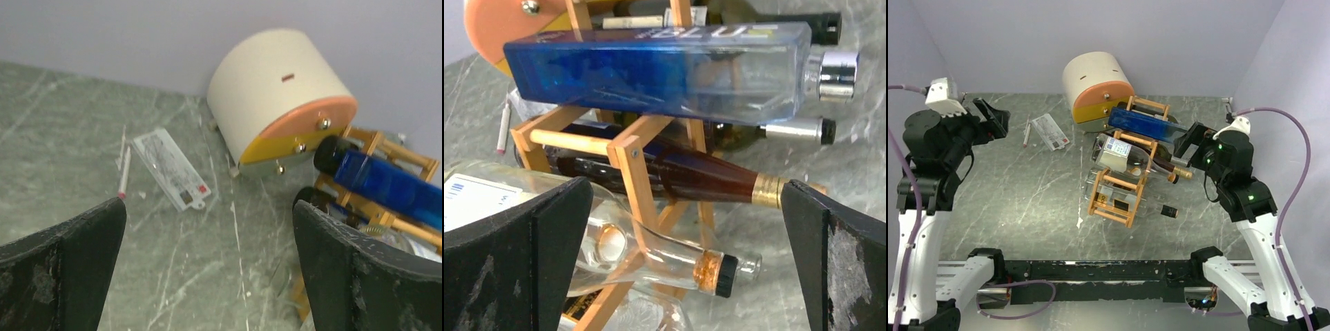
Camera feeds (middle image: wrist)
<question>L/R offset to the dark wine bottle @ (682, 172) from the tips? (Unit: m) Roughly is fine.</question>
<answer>Close to 0.01 metres to the left.</answer>
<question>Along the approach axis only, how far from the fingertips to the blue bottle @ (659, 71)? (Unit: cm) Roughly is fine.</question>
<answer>That'd be 12 centimetres.</answer>
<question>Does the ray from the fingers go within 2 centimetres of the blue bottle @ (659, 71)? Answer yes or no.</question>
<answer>No.</answer>
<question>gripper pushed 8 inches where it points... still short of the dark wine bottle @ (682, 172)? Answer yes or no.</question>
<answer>No.</answer>
